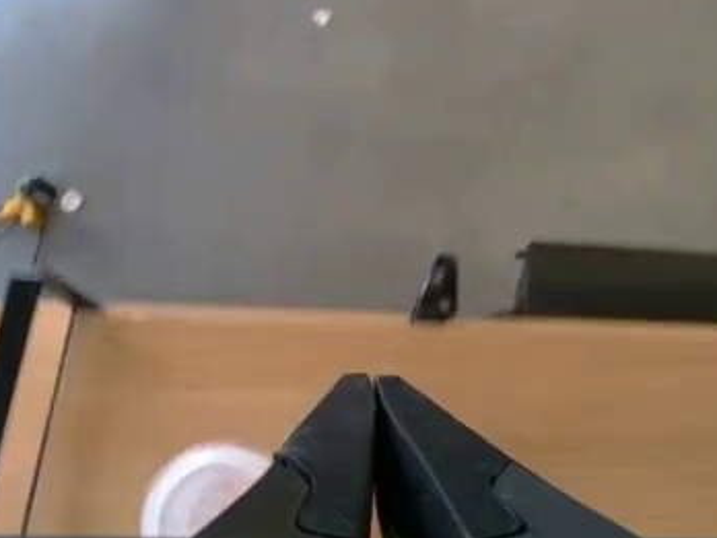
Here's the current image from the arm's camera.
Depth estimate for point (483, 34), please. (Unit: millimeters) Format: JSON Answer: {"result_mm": 1480}
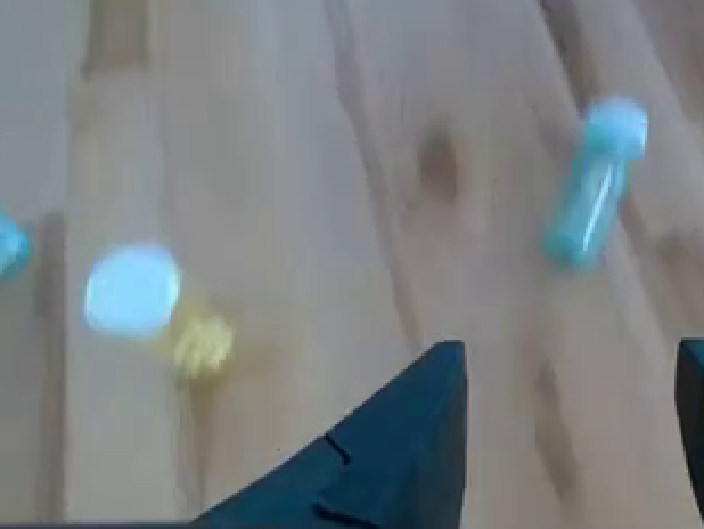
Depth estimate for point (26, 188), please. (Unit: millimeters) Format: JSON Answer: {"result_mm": 346}
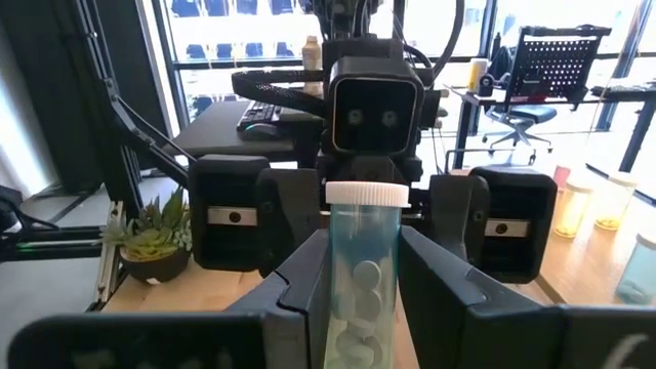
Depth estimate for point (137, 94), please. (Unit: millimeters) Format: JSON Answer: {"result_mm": 2740}
